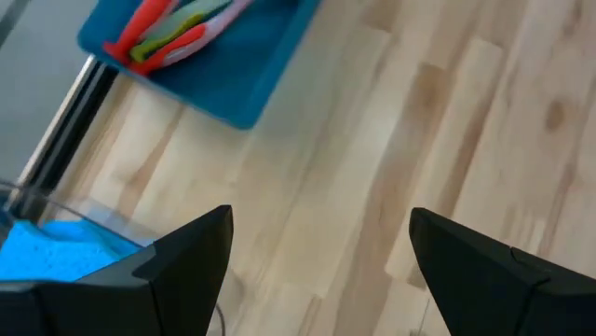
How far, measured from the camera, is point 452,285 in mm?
84

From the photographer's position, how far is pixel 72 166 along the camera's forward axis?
334 millimetres

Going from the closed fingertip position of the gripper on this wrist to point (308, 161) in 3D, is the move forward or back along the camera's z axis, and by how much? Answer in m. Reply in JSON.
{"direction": "forward", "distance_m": 0.214}

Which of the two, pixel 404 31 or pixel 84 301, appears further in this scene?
pixel 404 31

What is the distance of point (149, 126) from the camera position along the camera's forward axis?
1.111 ft

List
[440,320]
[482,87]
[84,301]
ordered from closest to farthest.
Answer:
[84,301] < [440,320] < [482,87]

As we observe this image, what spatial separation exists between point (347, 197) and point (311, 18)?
207mm

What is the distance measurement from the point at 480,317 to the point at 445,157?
0.274 m

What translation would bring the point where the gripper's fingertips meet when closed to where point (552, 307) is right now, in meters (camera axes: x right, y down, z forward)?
(0.036, 0.006, -0.055)

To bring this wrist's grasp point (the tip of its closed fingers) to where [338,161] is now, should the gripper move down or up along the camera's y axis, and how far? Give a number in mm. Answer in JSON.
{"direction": "up", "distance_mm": 29}

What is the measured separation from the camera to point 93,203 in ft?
1.068

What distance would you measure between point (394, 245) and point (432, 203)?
0.060 metres

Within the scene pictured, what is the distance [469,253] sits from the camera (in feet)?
0.249

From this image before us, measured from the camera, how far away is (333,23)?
1.149 feet

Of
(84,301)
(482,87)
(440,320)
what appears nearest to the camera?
(84,301)

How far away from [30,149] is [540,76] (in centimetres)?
58.9

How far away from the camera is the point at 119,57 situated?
307mm

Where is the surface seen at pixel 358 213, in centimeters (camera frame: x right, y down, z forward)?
(6.0, 4.4, 31.3)

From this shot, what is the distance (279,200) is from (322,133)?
0.086 m

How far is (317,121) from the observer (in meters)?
0.331

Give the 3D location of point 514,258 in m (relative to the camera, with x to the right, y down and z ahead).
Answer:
(0.050, 0.020, 0.069)

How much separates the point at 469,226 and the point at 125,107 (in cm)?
39.7

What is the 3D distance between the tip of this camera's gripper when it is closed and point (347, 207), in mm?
209

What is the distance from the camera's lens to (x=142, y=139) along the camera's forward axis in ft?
1.103

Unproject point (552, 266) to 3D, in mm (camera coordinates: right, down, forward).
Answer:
(56, 21, 66)

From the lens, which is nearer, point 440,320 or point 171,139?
point 440,320
